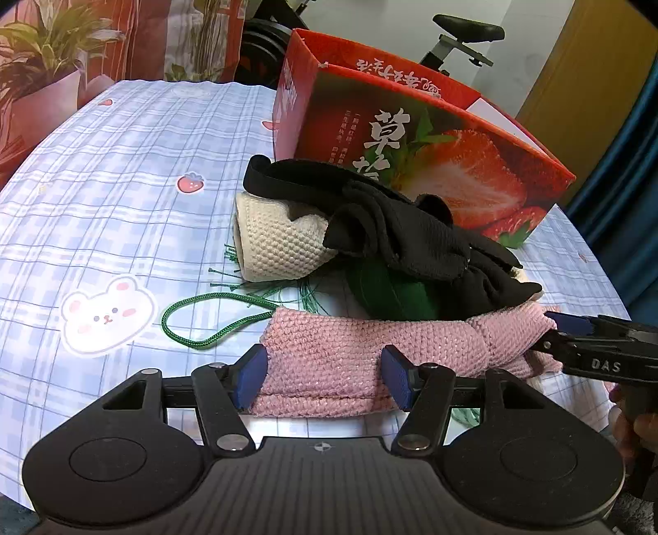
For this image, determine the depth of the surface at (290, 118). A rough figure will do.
Approximately 23 centimetres
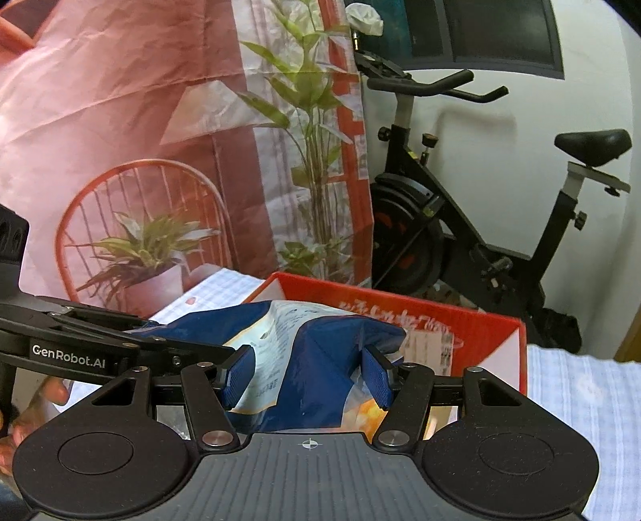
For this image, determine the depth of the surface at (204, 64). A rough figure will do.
Approximately 49 centimetres
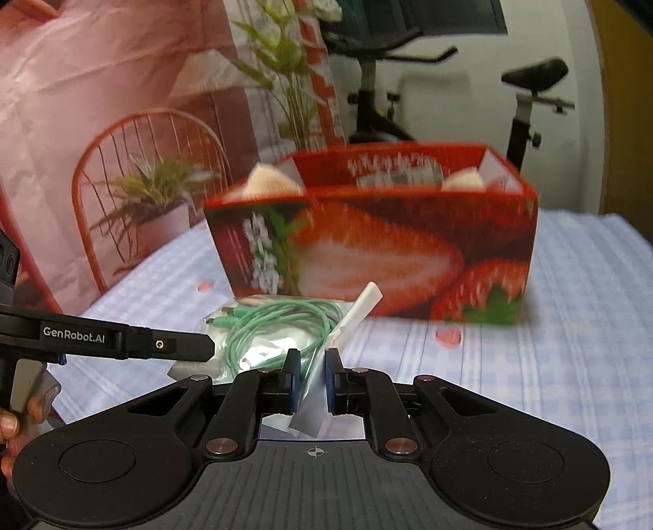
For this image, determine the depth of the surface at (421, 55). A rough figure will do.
Approximately 96 centimetres
